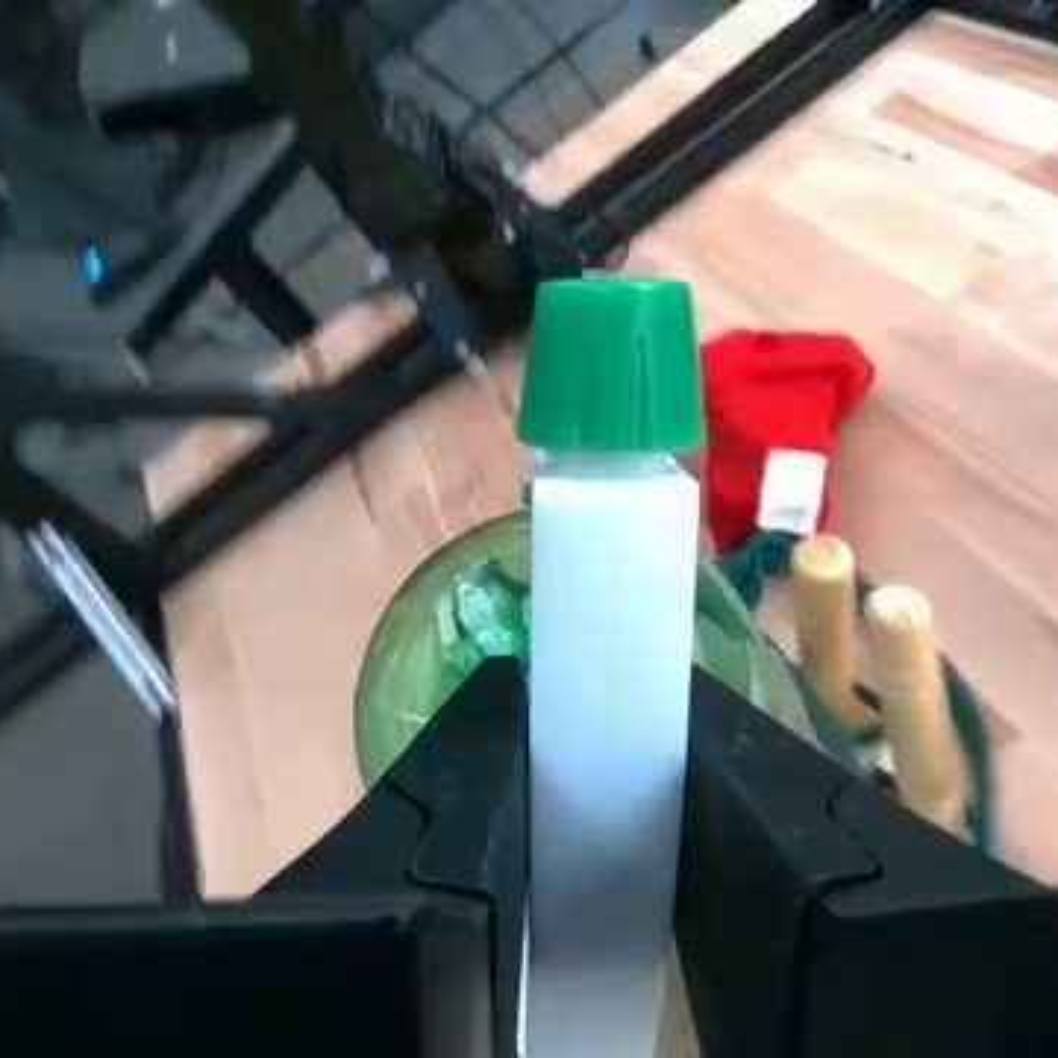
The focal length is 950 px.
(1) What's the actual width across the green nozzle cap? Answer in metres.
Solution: 0.015
